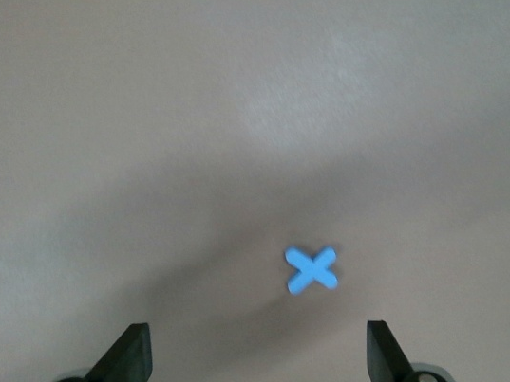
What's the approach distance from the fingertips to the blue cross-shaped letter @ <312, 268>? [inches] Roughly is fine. 3
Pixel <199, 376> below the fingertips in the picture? yes
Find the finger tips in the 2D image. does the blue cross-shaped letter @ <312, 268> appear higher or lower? higher
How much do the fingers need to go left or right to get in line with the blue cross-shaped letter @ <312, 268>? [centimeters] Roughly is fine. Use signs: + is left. -3
